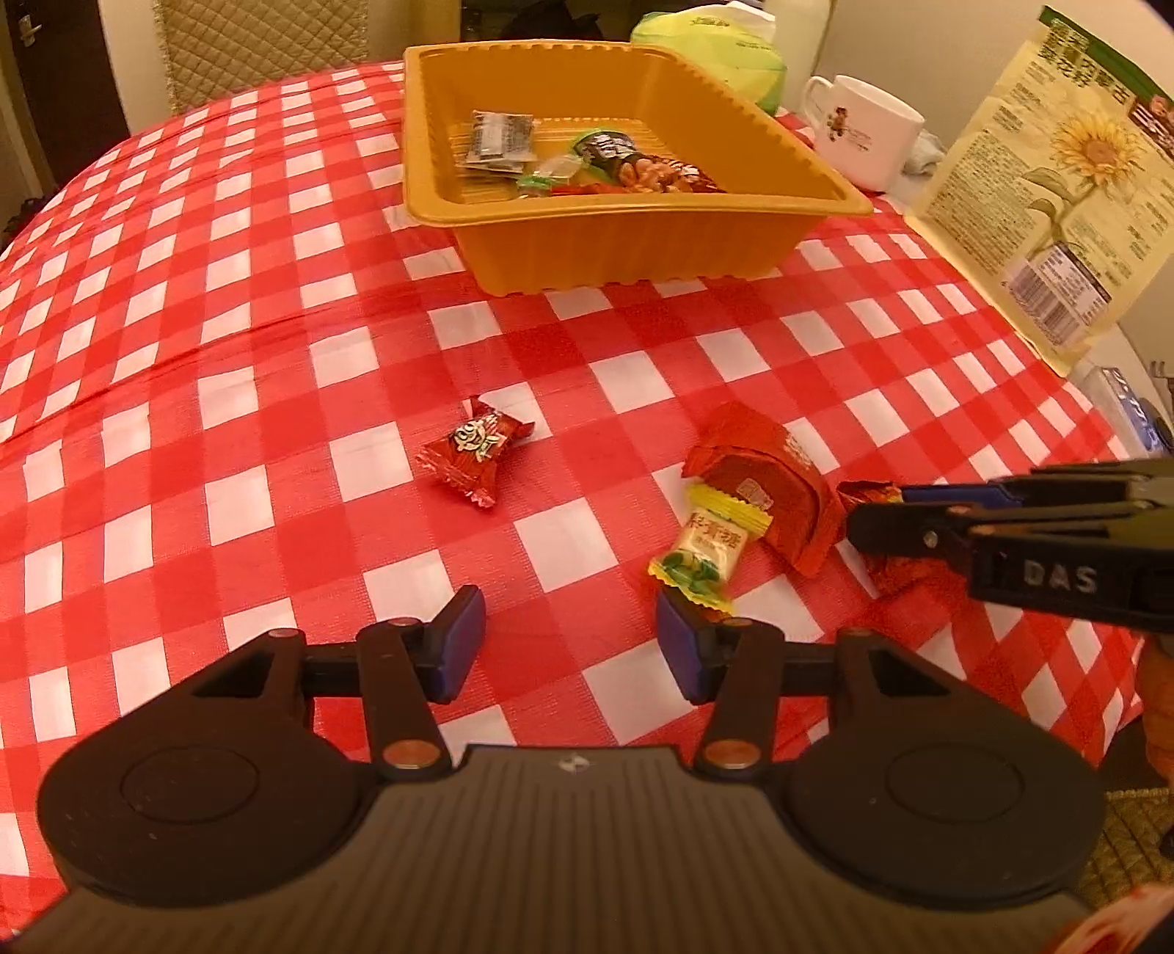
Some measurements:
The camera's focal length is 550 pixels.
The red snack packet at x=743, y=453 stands 2.7 cm high.
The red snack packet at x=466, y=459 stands 1.9 cm high.
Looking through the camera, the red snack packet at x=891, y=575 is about 18.0 cm away.
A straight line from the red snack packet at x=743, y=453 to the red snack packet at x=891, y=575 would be 7.7 cm long.
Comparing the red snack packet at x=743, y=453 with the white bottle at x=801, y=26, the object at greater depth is the white bottle.
